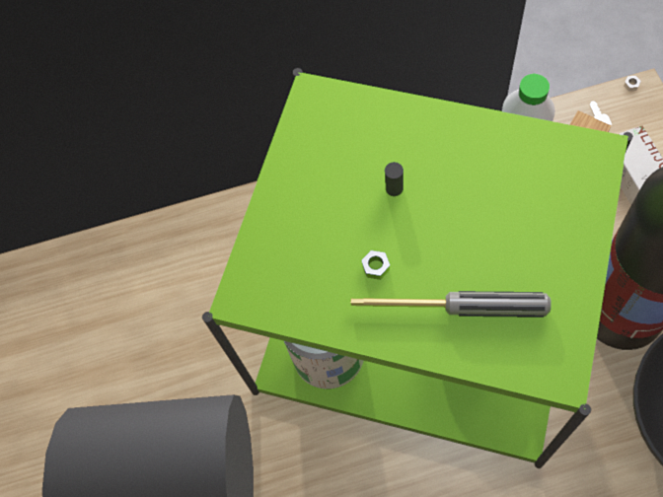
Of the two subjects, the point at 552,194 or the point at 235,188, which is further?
the point at 235,188

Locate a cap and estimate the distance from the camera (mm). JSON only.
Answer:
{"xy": [394, 178], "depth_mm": 638}

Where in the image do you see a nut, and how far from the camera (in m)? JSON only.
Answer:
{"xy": [375, 257], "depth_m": 0.637}

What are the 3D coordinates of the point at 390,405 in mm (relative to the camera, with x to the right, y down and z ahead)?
(59, 158, 804)

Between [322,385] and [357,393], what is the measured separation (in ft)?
0.13

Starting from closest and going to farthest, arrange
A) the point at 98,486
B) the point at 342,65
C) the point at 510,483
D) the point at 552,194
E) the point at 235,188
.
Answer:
the point at 98,486 → the point at 552,194 → the point at 510,483 → the point at 235,188 → the point at 342,65

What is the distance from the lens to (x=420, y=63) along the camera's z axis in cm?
142.4

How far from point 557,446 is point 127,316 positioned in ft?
1.56

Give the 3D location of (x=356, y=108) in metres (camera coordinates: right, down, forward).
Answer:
(0.022, -0.123, 0.705)

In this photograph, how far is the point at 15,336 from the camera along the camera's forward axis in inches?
34.91

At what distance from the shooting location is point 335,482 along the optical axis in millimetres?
792

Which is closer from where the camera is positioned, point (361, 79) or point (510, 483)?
point (510, 483)

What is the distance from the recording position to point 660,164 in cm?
87.0

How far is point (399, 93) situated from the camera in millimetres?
709

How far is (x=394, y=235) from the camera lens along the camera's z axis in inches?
25.60

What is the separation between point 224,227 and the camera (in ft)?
3.03

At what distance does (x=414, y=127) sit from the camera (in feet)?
2.27

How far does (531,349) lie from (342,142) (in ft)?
0.78

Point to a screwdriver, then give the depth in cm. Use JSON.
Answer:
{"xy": [476, 304], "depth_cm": 60.1}

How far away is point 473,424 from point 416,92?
850mm
